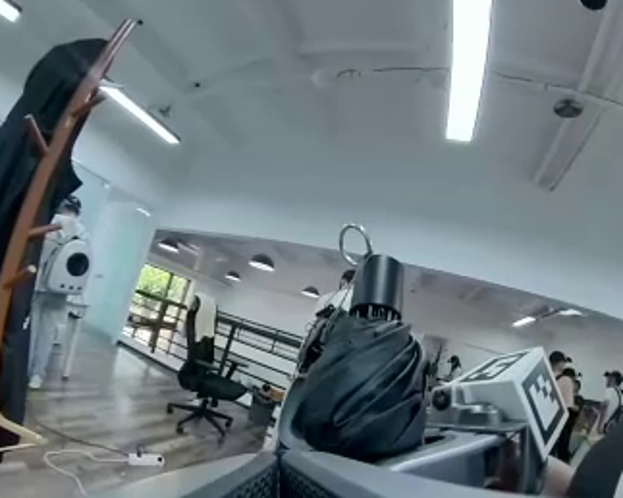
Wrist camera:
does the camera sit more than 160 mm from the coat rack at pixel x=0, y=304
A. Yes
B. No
A.
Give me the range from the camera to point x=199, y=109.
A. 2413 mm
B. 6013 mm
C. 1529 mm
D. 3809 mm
D.
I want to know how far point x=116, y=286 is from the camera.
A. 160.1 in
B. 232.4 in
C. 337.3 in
A.
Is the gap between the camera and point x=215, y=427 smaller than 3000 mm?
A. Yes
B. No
A.
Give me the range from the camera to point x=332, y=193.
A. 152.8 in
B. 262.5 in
A.
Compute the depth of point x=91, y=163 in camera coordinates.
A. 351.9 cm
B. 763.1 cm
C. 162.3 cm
A.
